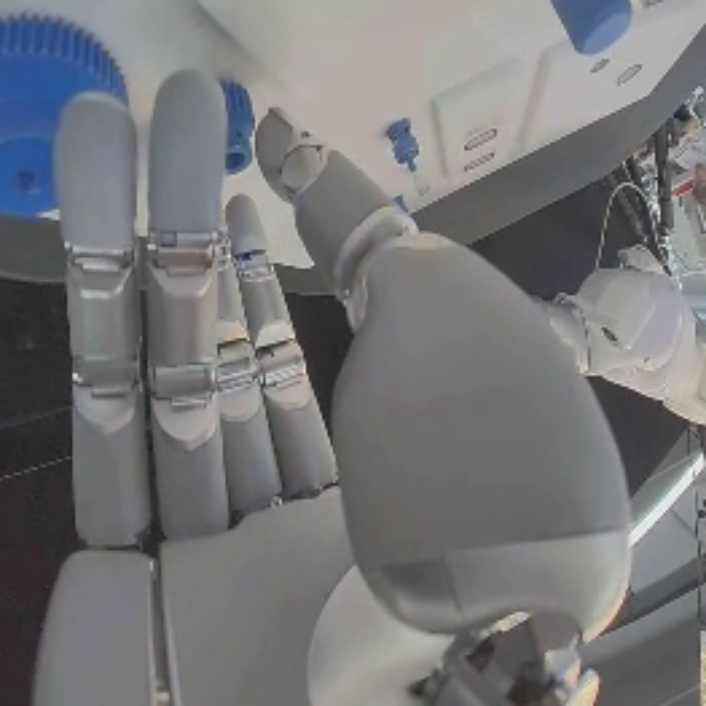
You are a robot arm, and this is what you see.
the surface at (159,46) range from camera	8.0 cm
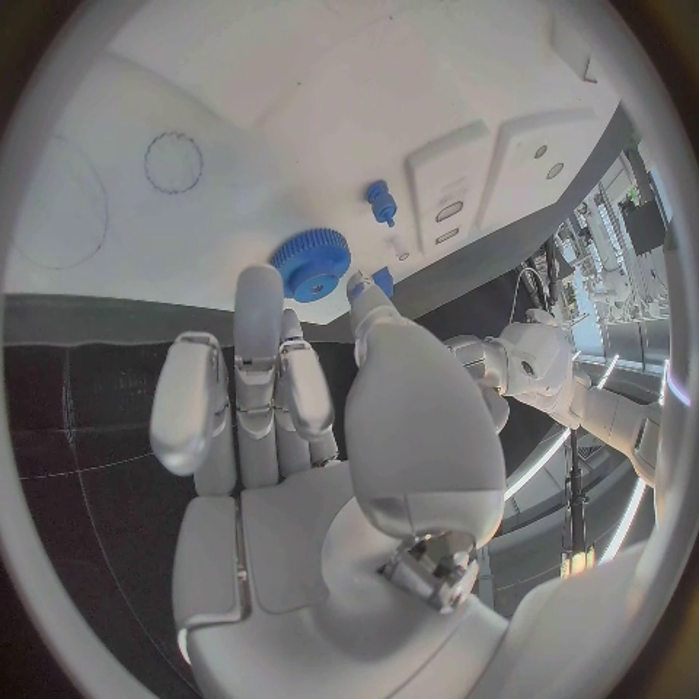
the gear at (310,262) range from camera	12.2 cm
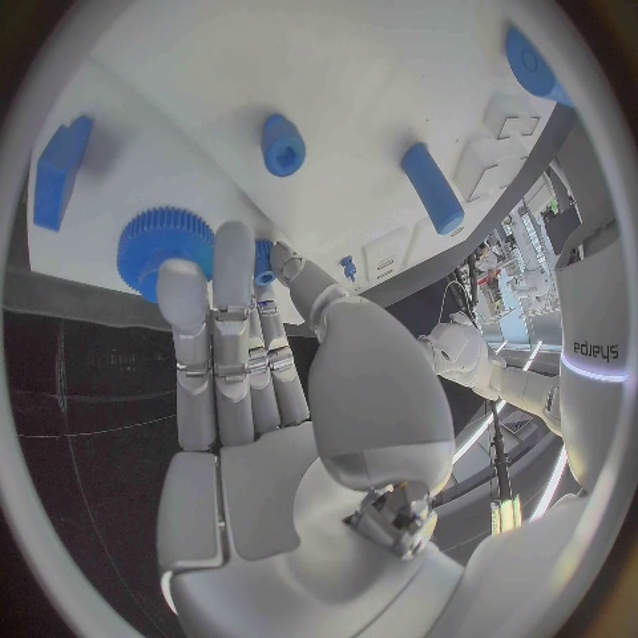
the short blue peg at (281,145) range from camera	4.1 cm
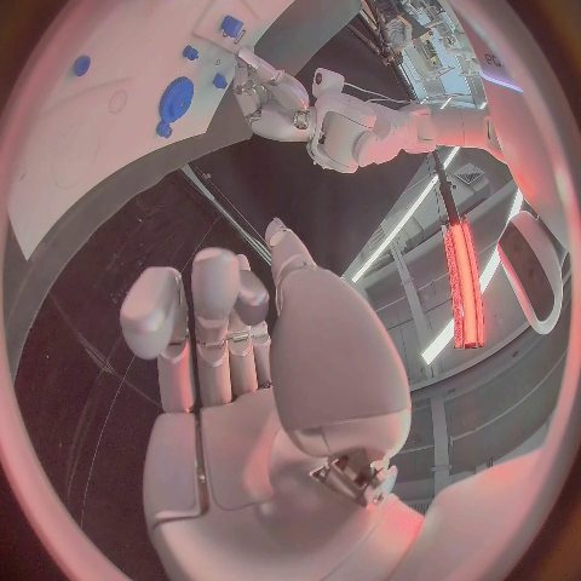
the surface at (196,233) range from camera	72.2 cm
